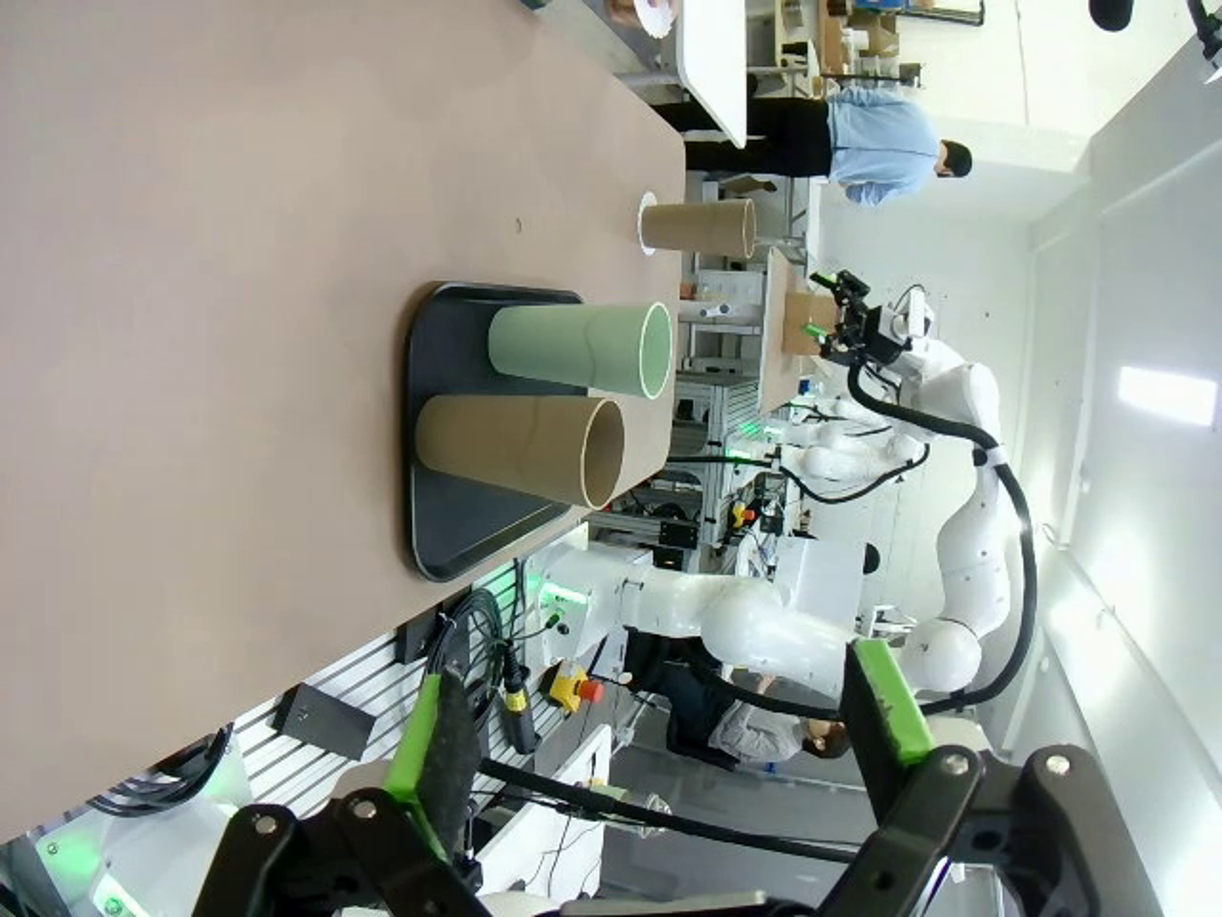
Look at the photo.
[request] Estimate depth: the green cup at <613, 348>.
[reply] The depth is 58.1 centimetres.
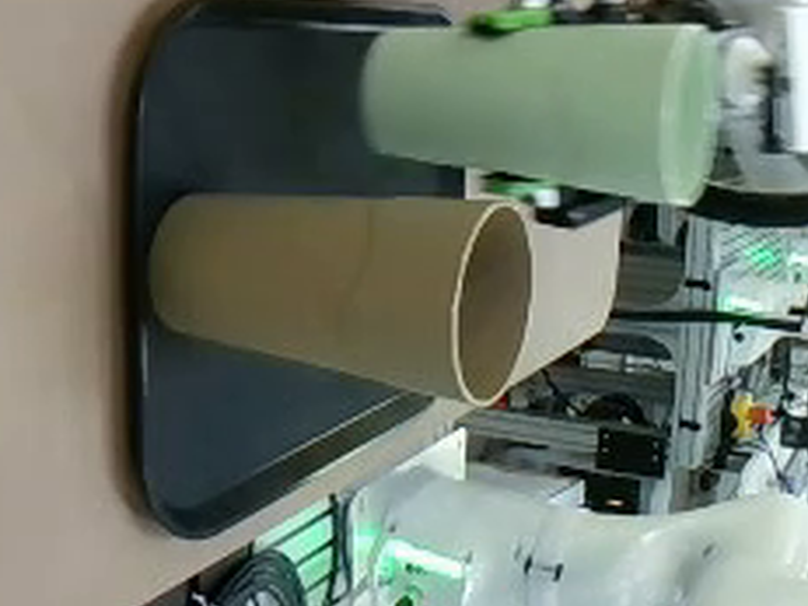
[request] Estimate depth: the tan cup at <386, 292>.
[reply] The depth is 50.0 centimetres.
